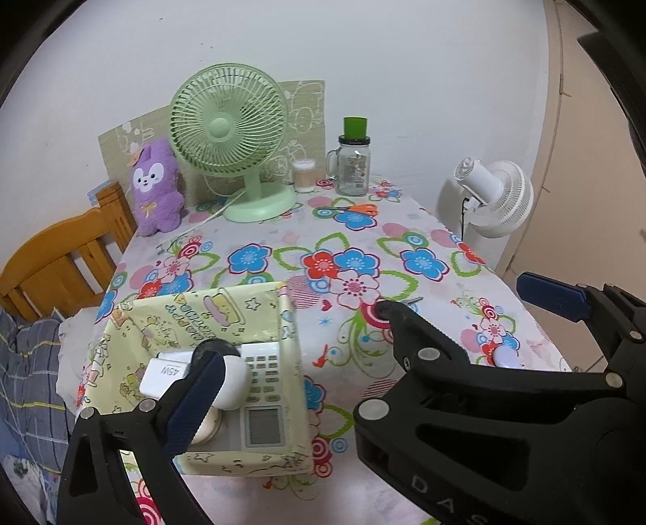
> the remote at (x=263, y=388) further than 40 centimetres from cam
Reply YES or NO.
NO.
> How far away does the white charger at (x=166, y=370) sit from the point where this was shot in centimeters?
About 20.4 centimetres.
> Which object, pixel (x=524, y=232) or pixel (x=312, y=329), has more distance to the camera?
Pixel (x=524, y=232).
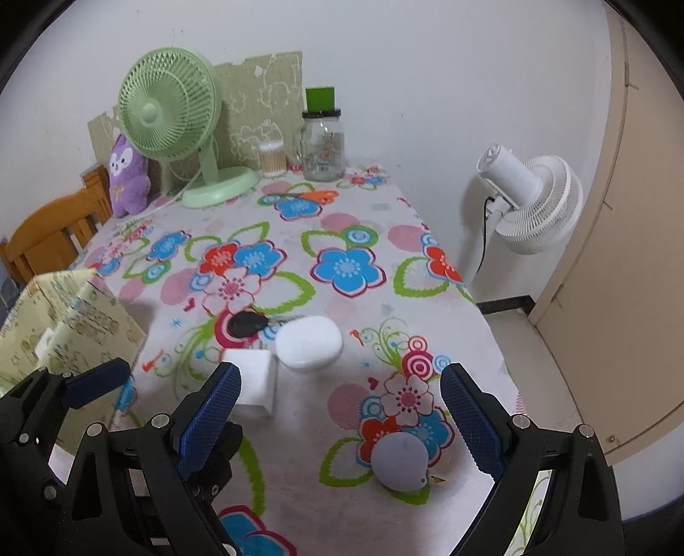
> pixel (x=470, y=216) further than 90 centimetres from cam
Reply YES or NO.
NO.
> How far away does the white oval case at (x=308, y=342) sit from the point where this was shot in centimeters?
About 20.3 centimetres.
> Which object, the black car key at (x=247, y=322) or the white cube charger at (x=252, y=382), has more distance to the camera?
The black car key.
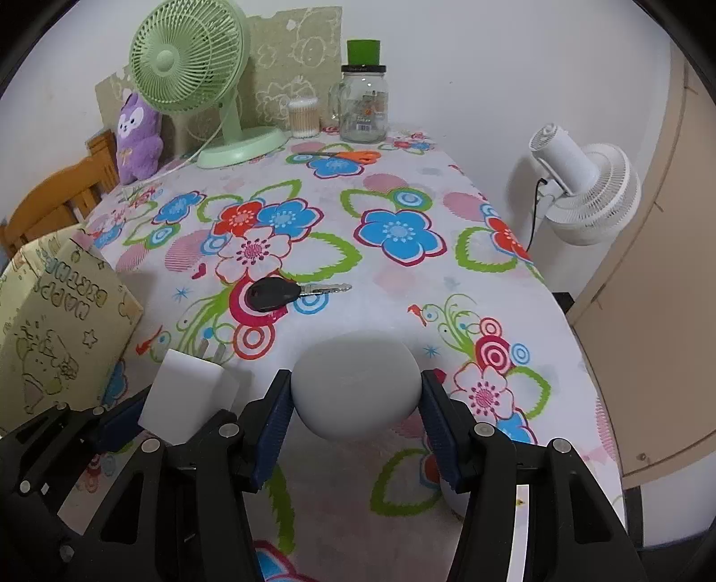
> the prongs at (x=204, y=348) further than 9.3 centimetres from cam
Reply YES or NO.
YES.
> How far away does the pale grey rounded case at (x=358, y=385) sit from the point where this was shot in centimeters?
About 10.4 centimetres.
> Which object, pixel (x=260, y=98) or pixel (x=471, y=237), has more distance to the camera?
Pixel (x=260, y=98).
